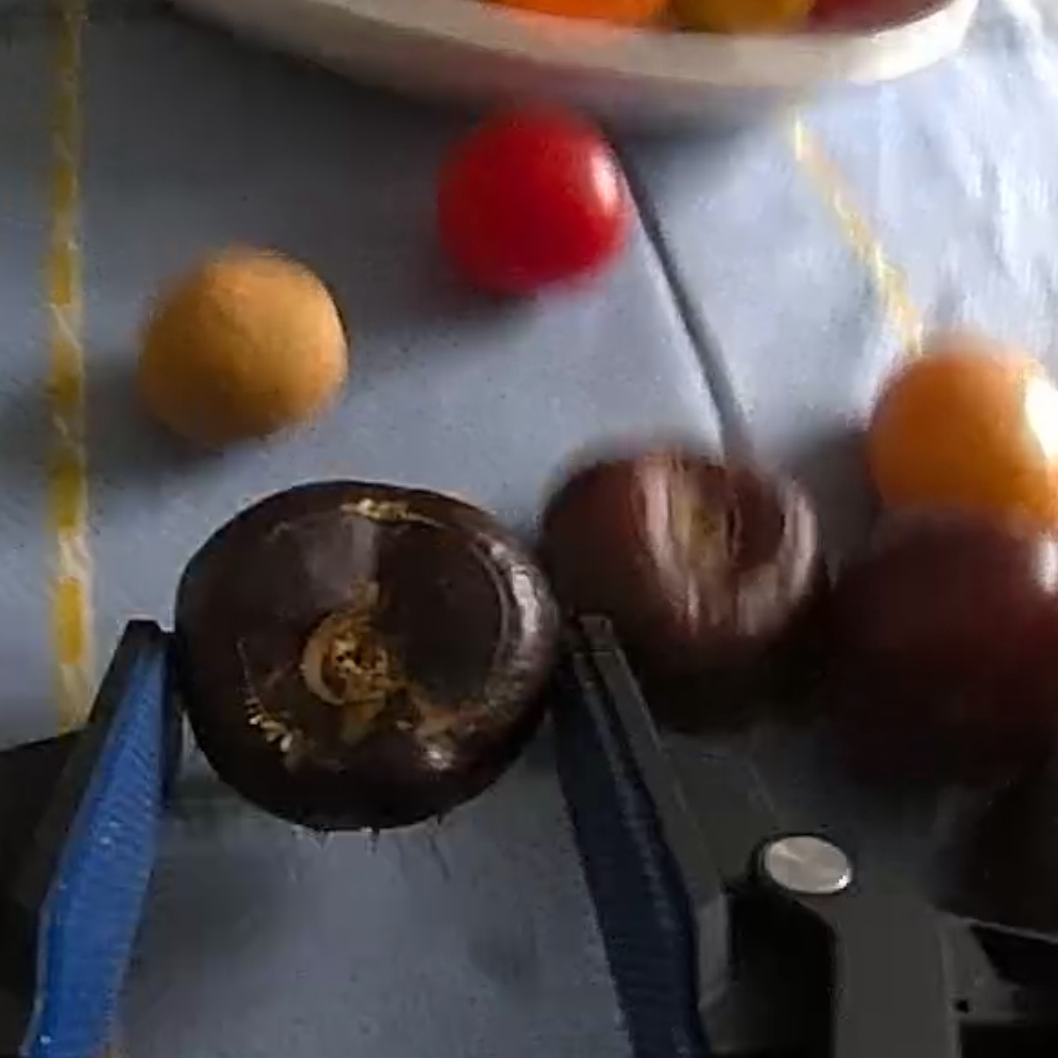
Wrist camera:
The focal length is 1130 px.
Input: From the camera, which is not to the right of the other, the red tomato near (537, 208) or the small tan fruit near (243, 356)?
[A] the red tomato
[B] the small tan fruit
Output: [B] the small tan fruit
Input: To push the red tomato near (537, 208) away from the small tan fruit near (243, 356), should I put my hand on the left or right side of the red tomato near (537, 208), as seen from the camera?
[A] right
[B] left
Output: [B] left
